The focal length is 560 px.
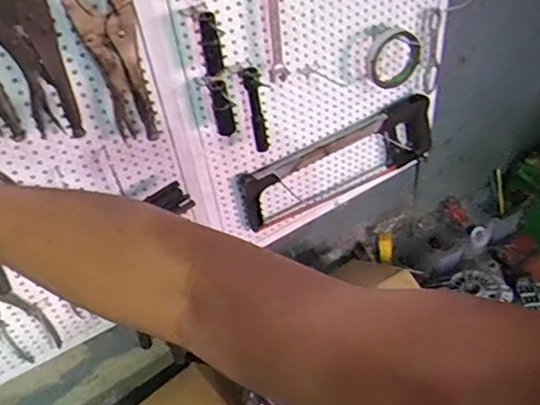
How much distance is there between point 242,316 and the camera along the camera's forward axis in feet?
1.137

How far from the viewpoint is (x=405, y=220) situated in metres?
1.352

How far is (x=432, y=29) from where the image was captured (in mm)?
937

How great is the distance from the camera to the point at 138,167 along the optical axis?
80.0cm

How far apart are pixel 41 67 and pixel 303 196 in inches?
21.88

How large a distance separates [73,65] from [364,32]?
449 mm

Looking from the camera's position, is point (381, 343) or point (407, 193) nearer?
point (381, 343)

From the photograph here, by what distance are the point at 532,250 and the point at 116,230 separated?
47.54 inches

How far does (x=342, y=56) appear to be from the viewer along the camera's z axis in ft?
2.915

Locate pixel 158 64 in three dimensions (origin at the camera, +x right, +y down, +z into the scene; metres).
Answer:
(-0.143, -0.177, 0.718)

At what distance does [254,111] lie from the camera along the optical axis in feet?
2.679

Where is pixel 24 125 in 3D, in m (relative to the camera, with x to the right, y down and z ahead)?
(-0.292, -0.091, 0.667)

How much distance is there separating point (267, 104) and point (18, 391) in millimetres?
676

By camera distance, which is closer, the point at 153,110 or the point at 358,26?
the point at 153,110

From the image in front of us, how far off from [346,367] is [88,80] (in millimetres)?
520

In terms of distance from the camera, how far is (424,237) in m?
1.366

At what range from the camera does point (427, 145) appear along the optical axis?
1170mm

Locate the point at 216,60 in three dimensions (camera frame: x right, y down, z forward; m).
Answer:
(-0.067, -0.177, 0.699)

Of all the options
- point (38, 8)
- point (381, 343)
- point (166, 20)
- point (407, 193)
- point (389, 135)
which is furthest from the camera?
point (407, 193)

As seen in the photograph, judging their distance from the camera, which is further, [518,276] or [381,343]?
[518,276]

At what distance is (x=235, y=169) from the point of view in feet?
2.979

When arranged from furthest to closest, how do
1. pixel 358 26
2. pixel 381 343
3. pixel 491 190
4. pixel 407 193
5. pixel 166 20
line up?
pixel 491 190, pixel 407 193, pixel 358 26, pixel 166 20, pixel 381 343

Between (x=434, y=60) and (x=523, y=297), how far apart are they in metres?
0.559
